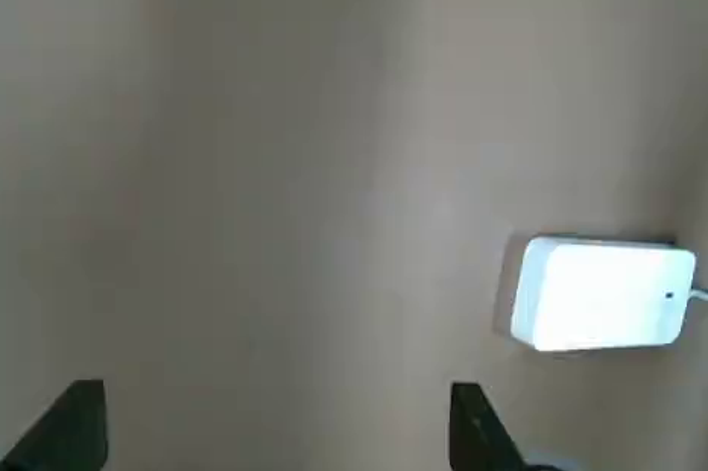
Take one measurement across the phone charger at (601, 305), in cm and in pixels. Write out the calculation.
True size ≈ 9.0 cm
Opposite edges: (599, 348), (606, 242)
Size in pixels = √((606 − 599)² + (348 − 242)²) = 106 px
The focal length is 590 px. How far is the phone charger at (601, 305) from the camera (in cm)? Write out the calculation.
Distance from the camera = focal length × true size ÷ size in pixels = 590 × 9.0 ÷ 106 = 50.1 cm
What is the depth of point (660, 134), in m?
0.52
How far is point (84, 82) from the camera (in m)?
0.31
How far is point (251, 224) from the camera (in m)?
0.37
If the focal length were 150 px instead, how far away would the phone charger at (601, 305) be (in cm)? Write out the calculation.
Distance from the camera = focal length × true size ÷ size in pixels = 150 × 9.0 ÷ 106 = 12.7 cm
